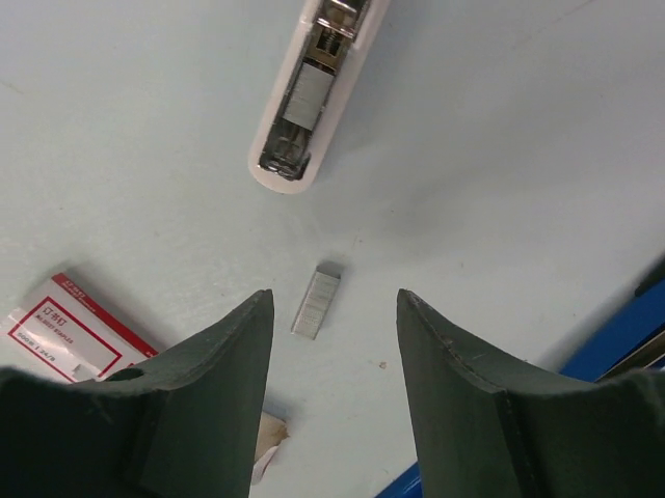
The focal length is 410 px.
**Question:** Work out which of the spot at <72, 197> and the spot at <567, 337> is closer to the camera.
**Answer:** the spot at <72, 197>

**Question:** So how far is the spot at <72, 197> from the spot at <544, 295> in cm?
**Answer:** roughly 23.4cm

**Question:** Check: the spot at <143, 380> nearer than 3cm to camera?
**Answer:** nope

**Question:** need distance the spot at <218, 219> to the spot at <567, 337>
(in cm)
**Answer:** roughly 19.1cm

